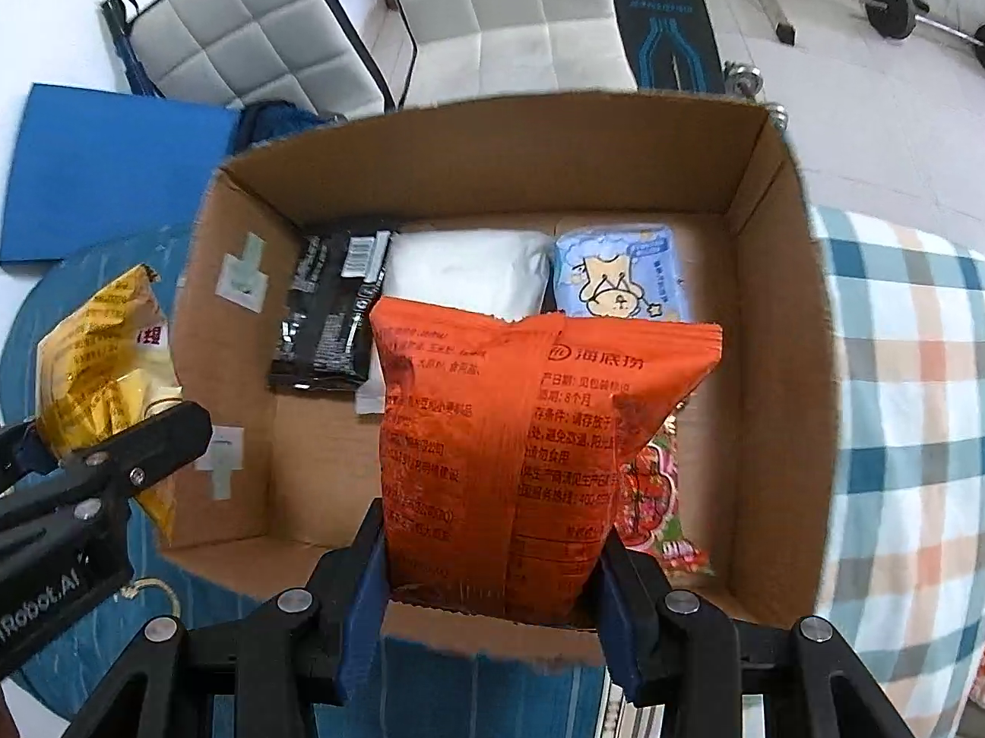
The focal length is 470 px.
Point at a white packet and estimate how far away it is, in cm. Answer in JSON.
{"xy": [468, 271], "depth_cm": 25.0}
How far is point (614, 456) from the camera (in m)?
0.08
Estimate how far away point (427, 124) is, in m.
0.22
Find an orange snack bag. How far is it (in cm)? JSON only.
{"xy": [521, 438], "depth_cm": 8.3}
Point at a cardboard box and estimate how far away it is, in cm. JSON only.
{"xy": [787, 347], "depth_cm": 19.3}
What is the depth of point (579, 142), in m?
0.22
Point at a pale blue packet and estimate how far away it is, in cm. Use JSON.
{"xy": [620, 279], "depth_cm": 24.6}
